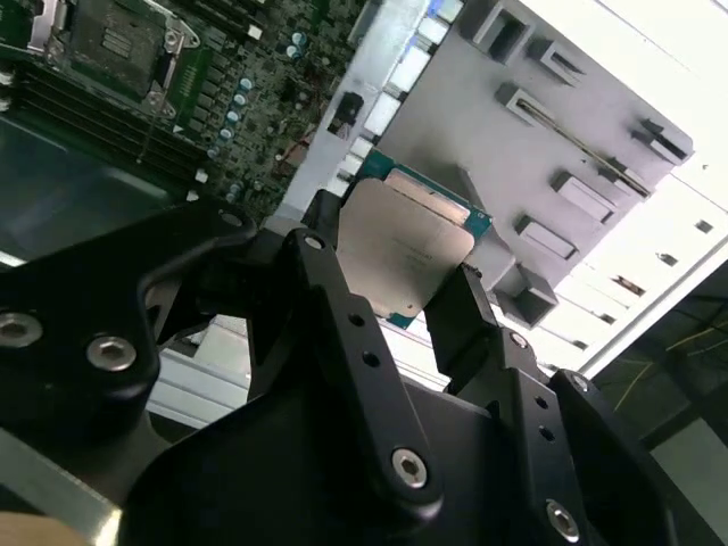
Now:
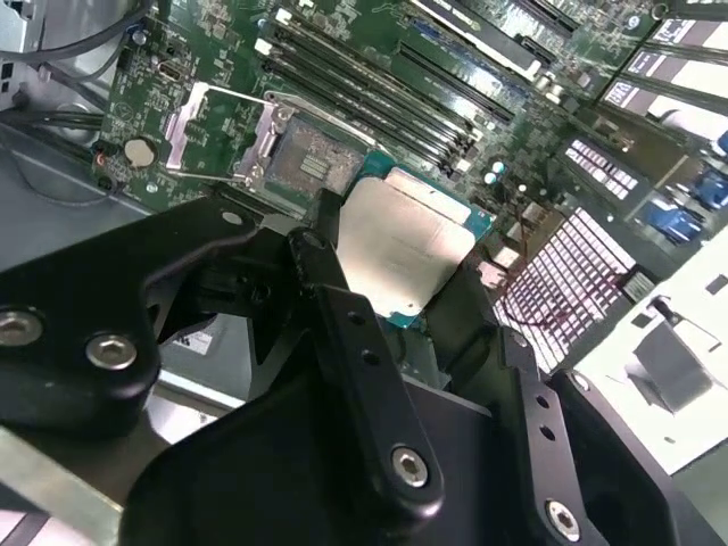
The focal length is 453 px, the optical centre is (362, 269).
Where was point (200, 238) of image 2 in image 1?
on the gripper
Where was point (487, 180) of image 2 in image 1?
[289, 54]
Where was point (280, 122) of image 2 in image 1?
out of view
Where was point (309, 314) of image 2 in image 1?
on the gripper
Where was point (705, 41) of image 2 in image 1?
out of view
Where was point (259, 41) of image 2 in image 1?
out of view
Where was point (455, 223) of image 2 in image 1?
moved
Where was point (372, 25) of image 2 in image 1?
out of view
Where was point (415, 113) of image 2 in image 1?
out of view
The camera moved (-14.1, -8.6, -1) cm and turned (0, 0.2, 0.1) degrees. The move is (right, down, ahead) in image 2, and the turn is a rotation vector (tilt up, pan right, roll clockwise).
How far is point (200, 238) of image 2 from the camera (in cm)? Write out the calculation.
Same point in image 1: it moves with the camera, so can't triangulate
Depth ≈ 9.5 cm
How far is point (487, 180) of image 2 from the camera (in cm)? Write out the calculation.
Same point in image 1: (289, 54)
Lens distortion: small
Without the rotation = (289, 54) rotated by (0, -0.2, -0.1) degrees = (287, 54)
Shift in x = 287 − 487 = -200 px
Pixels from centre = 287 − 362 = -75 px
Depth = (focal length × move right − pixels from centre × move ahead) / shift = (453 × (-14.1) − (-75) × (-1)) / (-200) = (-6387.3 − 75) / (-200) = -6462.3 / (-200) = 32.3 cm
